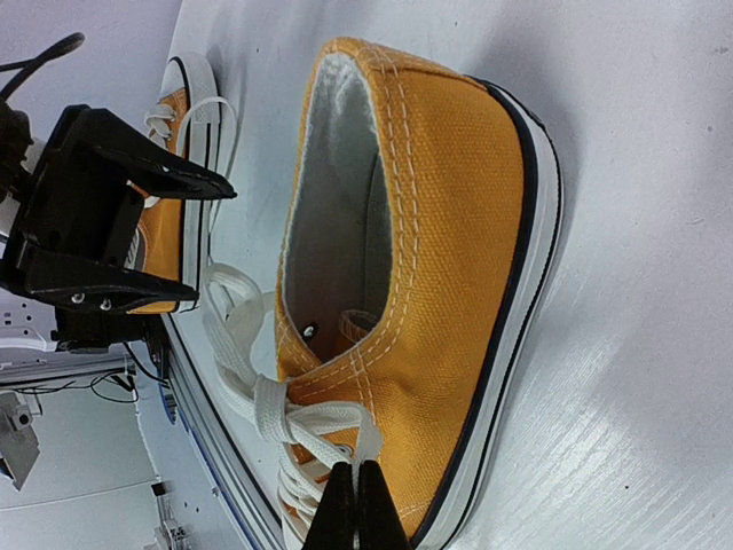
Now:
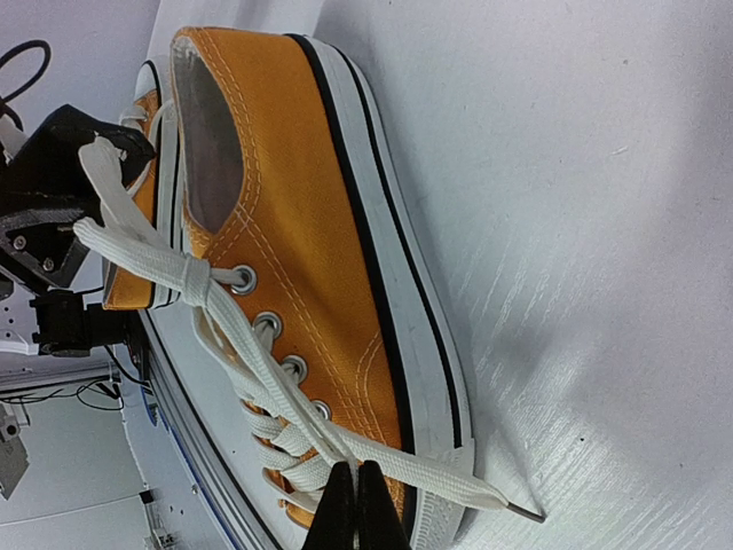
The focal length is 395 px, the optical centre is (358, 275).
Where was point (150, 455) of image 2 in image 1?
[165, 450]
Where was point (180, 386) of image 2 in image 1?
[202, 389]
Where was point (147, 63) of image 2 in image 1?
[174, 59]
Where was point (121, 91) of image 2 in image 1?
[143, 83]
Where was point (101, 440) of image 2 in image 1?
[111, 427]
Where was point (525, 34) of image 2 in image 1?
[605, 81]
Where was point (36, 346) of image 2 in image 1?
[54, 344]
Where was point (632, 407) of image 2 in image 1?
[676, 460]
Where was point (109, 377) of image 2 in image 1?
[124, 370]
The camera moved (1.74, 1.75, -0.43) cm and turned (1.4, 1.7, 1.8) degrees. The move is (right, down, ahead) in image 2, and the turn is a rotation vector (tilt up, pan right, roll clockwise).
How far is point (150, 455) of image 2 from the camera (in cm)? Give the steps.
Same point in image 1: (165, 450)
Lens distortion: too large to triangulate
Depth ≈ 57.5 cm
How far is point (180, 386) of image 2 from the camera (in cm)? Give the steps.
Same point in image 1: (202, 389)
Lens distortion: too large to triangulate
Depth ≈ 38.9 cm
